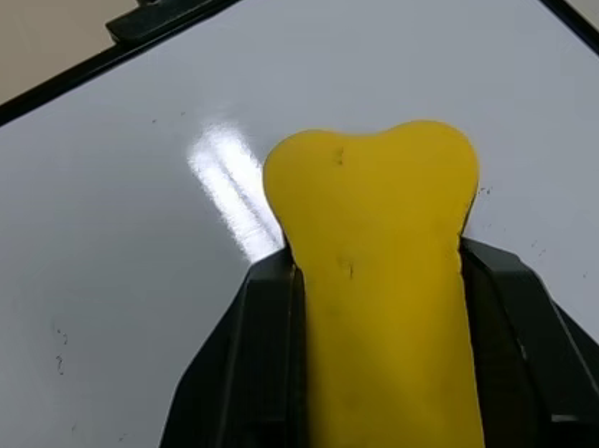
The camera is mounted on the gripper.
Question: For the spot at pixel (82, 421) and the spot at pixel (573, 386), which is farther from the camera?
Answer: the spot at pixel (82, 421)

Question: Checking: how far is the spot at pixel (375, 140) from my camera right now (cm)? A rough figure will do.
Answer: roughly 10 cm

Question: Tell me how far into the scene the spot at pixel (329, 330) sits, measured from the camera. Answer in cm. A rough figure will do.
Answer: roughly 8 cm

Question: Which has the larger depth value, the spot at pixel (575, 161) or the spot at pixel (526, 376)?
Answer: the spot at pixel (575, 161)

